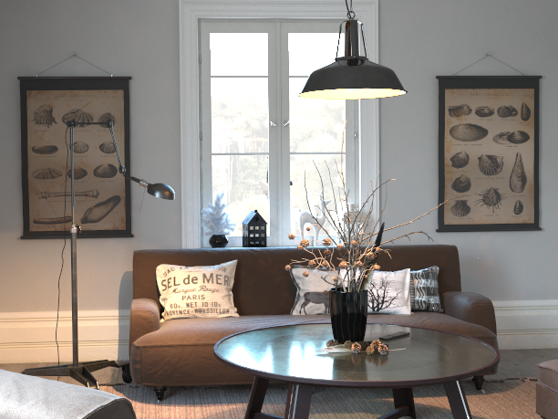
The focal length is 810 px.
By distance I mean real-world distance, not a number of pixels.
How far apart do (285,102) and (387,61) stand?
794 millimetres

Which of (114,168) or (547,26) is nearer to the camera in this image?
(114,168)

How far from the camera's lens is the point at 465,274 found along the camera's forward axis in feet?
19.9

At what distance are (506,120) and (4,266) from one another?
377cm

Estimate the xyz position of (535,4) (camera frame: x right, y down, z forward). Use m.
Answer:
(1.88, -1.51, 6.08)

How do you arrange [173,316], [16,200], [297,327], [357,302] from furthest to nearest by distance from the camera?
[16,200]
[173,316]
[297,327]
[357,302]

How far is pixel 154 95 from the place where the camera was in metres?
5.70

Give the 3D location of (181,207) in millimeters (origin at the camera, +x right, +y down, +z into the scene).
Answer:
(-692, -13, 5716)

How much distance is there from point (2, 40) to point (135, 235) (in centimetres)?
165

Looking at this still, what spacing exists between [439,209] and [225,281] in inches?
72.8

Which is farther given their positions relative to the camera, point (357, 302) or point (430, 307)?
point (430, 307)

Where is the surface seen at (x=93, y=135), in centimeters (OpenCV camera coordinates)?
(-131, -52, 561)

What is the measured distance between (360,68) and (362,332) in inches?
47.3

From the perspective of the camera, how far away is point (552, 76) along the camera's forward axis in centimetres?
612

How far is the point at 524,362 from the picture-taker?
5.67m

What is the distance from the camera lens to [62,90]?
5.55 meters

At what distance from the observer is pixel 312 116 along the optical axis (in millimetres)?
5917

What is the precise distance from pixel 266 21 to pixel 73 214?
217 centimetres

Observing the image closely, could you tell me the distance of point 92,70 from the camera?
5628 millimetres

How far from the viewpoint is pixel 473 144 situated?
601 cm

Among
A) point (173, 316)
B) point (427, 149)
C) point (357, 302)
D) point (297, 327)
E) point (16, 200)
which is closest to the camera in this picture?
point (357, 302)

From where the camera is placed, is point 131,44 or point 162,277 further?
point 131,44

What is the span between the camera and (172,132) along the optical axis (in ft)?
18.8
